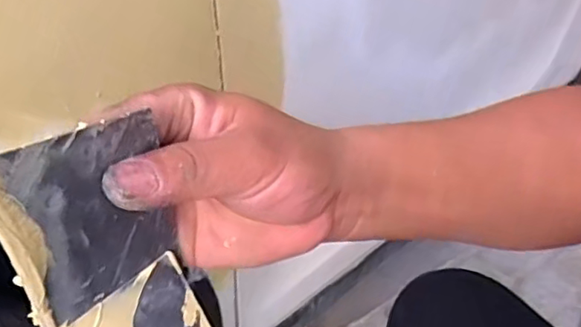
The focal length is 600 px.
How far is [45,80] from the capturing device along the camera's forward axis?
17.51 inches

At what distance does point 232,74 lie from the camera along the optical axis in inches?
23.37

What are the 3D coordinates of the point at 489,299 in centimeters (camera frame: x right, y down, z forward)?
(20.1, 13.7, 58.0)

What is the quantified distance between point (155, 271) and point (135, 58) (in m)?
0.27

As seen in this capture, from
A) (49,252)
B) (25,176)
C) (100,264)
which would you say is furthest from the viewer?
(100,264)

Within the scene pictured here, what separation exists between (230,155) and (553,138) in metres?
0.21

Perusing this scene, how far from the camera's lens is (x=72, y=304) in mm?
260

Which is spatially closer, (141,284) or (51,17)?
(141,284)

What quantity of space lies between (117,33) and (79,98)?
69mm

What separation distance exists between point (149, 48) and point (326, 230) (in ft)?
0.94

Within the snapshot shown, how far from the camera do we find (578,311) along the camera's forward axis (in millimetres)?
1339

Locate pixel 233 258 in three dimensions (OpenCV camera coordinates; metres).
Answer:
(-0.029, 0.050, 0.306)

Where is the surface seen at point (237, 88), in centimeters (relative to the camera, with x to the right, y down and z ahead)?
(-5.0, -7.1, 59.9)

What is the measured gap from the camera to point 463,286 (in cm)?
58.7

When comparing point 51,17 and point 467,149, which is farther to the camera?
point 51,17

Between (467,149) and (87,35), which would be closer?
(467,149)

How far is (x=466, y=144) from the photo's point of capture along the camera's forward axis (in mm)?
355

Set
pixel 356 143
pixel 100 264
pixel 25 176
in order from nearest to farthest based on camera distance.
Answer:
pixel 25 176 → pixel 100 264 → pixel 356 143

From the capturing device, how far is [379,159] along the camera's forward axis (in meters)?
0.33

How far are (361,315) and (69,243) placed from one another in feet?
3.58

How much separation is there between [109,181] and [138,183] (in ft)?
0.04

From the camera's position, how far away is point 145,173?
0.24 m

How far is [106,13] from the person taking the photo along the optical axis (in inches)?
19.49
